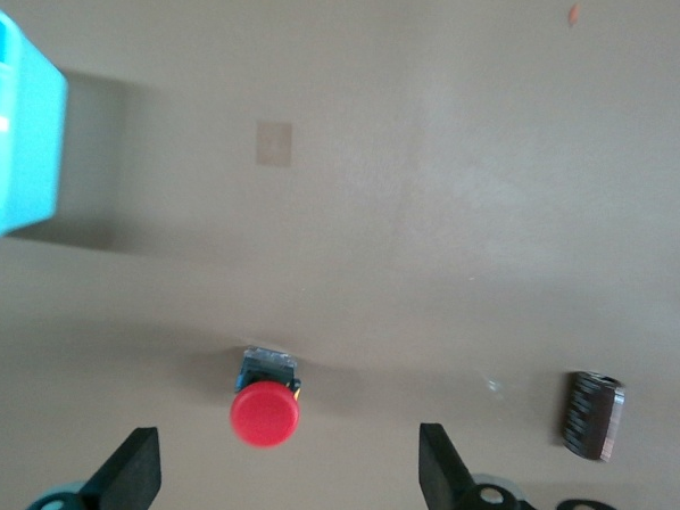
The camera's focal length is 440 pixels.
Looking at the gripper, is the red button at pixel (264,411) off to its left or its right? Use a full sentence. With respect to the fingers, the red button at pixel (264,411) is located on the left.
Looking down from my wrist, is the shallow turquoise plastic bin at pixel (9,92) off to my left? yep
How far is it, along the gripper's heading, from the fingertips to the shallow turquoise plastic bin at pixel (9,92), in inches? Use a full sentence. Counting only the direction the gripper points, the shallow turquoise plastic bin at pixel (9,92) is ahead of the jaw tips by 2.4 inches.
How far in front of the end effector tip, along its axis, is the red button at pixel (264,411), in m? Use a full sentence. To be level with the red button at pixel (264,411), the gripper must still advance 0.081 metres.
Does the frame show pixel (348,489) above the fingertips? Nope.
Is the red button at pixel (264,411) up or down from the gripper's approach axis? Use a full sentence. In gripper coordinates, pointing straight at the red button at pixel (264,411) requires the gripper to move down.
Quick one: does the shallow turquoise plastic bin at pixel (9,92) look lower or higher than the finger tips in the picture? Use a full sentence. In the picture, the shallow turquoise plastic bin at pixel (9,92) appears higher than the finger tips.
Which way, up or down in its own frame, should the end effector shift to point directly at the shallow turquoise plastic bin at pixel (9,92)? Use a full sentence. To aim directly at the shallow turquoise plastic bin at pixel (9,92), the end effector must shift, in its own frame, up.
